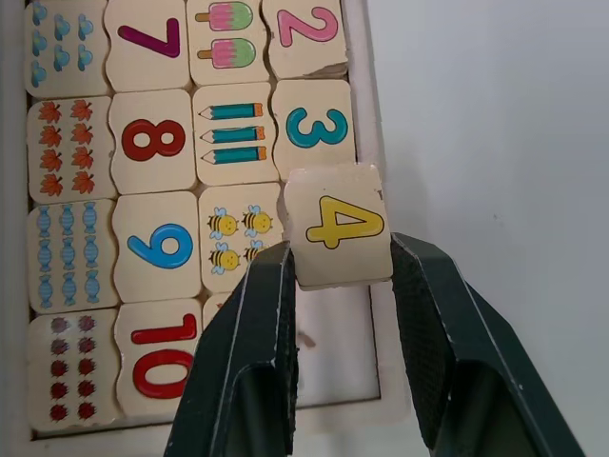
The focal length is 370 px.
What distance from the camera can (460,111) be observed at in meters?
0.140

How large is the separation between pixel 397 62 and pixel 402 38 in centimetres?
1.0

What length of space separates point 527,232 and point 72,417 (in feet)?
0.549

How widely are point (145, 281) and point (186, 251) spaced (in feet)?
0.054

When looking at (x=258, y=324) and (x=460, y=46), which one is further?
(x=460, y=46)

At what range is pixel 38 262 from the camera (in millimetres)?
119

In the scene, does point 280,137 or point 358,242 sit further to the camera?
point 280,137

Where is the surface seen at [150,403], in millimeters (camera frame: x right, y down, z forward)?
(-50, 57, 117)

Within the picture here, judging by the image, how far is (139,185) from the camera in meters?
0.124

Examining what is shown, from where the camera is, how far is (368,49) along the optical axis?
13.7 cm

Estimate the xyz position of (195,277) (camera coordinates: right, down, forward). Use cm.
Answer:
(-3.6, 1.7, 12.2)

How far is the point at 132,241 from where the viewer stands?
12.1cm

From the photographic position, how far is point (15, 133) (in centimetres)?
12.5

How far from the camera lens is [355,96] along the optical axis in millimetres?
133

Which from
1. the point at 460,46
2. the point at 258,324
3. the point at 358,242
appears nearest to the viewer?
the point at 258,324

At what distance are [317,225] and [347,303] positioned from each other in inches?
1.65

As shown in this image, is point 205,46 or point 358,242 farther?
point 205,46

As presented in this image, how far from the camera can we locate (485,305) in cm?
6.8

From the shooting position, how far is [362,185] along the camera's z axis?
100 millimetres

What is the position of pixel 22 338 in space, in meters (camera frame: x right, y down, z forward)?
(-0.092, 0.037, 0.118)

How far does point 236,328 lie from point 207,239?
2.45 inches

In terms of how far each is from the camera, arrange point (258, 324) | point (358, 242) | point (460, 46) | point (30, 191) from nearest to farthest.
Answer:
point (258, 324) < point (358, 242) < point (30, 191) < point (460, 46)

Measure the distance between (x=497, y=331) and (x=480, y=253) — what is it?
0.256ft
